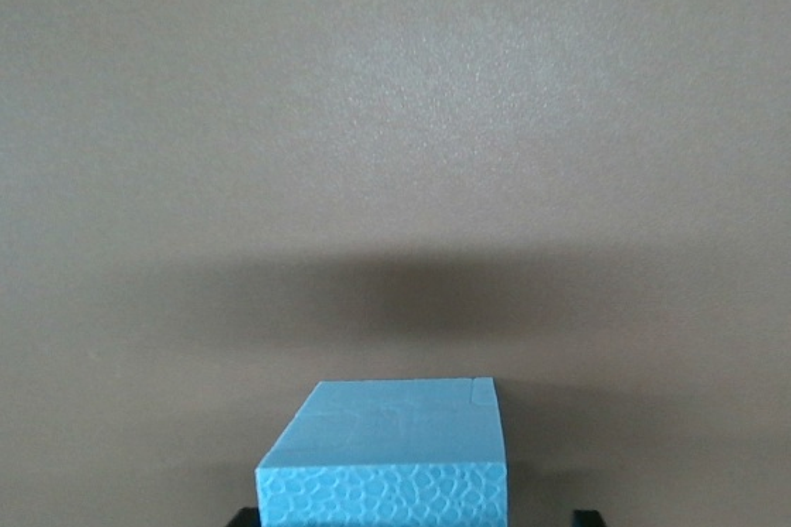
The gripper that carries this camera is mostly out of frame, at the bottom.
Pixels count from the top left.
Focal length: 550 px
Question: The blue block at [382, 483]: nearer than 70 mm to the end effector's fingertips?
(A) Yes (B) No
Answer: (A) Yes

